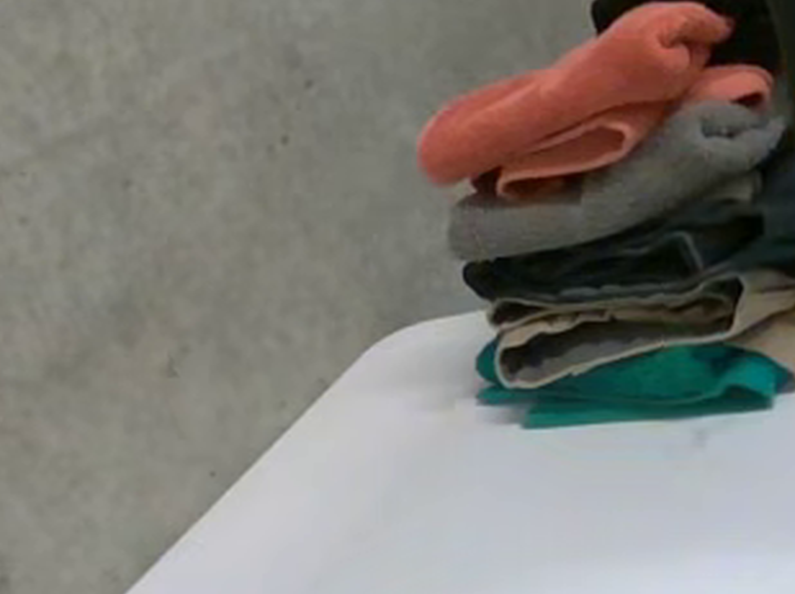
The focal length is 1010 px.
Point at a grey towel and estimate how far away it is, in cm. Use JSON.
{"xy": [708, 140], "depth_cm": 53.9}
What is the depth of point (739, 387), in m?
0.548
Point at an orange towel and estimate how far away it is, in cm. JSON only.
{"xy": [611, 86], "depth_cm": 55.1}
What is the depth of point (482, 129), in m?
0.609
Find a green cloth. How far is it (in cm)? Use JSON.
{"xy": [685, 381], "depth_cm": 55.5}
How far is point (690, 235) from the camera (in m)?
0.540
